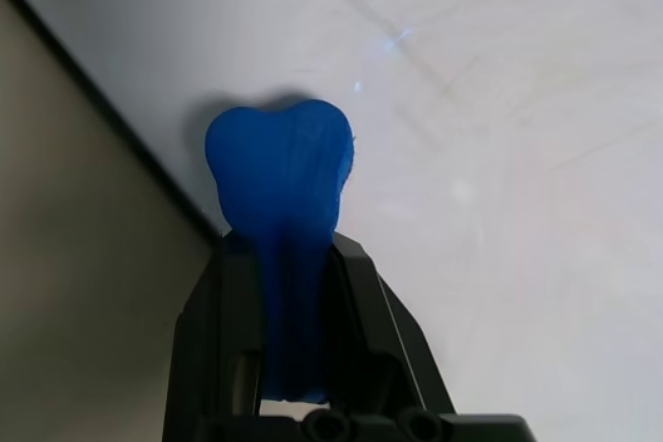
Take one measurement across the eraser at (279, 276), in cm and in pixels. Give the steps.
Physical size ≈ 7.0 cm
Opposite edges: (279, 108), (279, 399)
Size in pixels = 399 - 108 = 291 px
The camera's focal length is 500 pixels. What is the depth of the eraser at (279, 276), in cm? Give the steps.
Distance = focal length · physical size / size in pixels = 500 · 7.0 / 291 = 12.0 cm
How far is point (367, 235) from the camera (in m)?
0.158
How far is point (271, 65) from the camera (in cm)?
14.5
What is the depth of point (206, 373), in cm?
8.1
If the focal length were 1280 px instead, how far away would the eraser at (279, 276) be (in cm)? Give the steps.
Distance = focal length · physical size / size in pixels = 1280 · 7.0 / 291 = 30.8 cm
